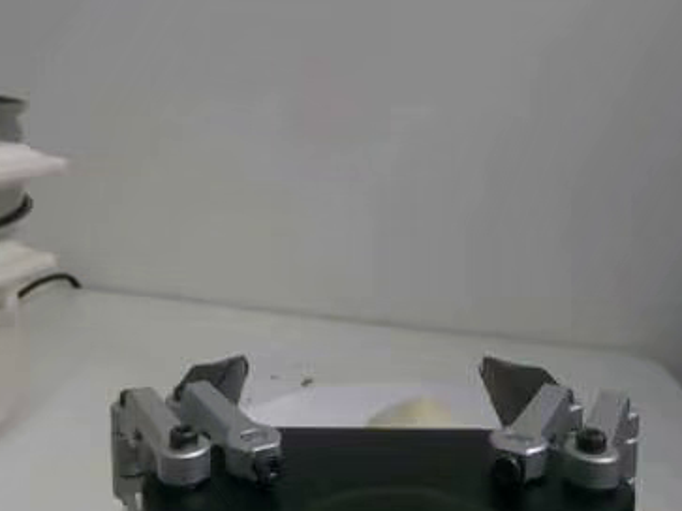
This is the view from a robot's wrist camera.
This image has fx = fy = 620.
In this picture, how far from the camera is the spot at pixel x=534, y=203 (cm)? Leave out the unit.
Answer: 61.1
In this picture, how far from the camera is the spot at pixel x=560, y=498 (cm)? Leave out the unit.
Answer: 14.4
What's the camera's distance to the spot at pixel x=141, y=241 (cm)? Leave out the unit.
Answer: 69.1
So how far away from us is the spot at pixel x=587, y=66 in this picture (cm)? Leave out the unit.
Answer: 57.0
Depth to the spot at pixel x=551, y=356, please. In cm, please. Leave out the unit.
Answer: 62.5
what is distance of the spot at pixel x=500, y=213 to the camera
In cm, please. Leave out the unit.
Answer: 61.9
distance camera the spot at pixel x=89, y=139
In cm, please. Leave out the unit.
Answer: 67.0
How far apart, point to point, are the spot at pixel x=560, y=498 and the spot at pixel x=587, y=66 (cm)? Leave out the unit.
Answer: 51.9
